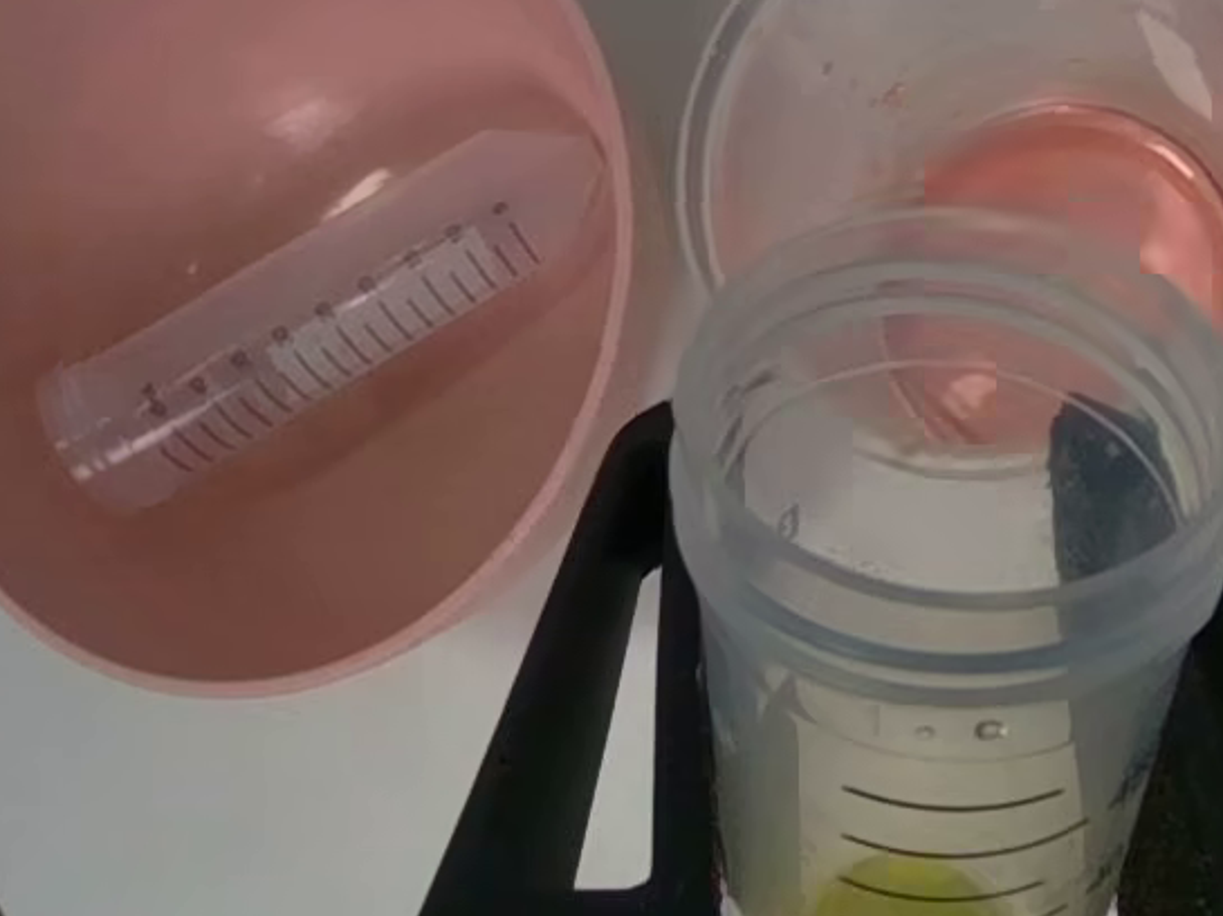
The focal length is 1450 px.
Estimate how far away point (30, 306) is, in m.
0.29
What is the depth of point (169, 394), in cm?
27.9
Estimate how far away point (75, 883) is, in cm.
35.0
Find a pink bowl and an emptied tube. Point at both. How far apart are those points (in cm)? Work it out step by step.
Pink bowl: pixel (16, 438), depth ≈ 28.2 cm
Emptied tube: pixel (308, 322), depth ≈ 27.9 cm
Gap in the image plane ≈ 6.2 cm
Depth gap = 28.2 - 27.9 = 0.3 cm
Total distance = √(gap in the image plane² + depth gap²) = √(6.2² + 0.3²) = 6.2 cm
